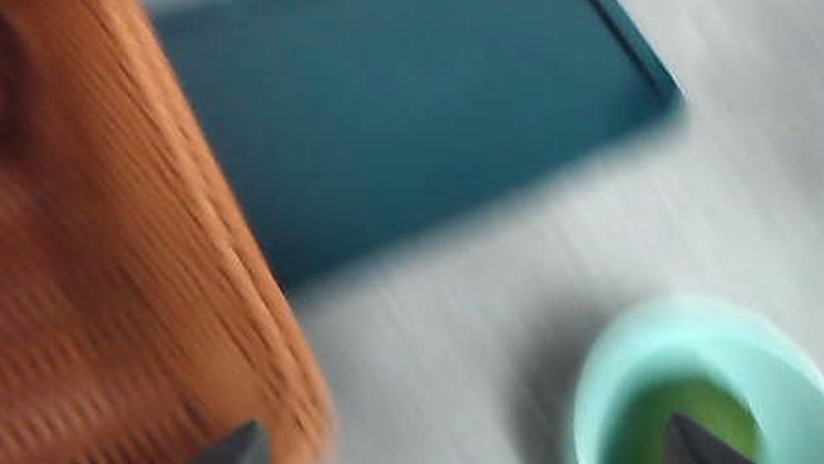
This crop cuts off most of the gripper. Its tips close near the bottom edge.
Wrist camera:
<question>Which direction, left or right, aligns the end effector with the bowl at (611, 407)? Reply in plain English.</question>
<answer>Right, I think.</answer>
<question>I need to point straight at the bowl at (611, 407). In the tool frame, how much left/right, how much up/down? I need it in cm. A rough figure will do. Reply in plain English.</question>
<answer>It's 6cm to the right and 11cm down in the gripper's frame.</answer>
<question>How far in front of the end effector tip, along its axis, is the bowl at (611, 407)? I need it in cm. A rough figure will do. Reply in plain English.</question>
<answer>About 19cm, forward only.</answer>
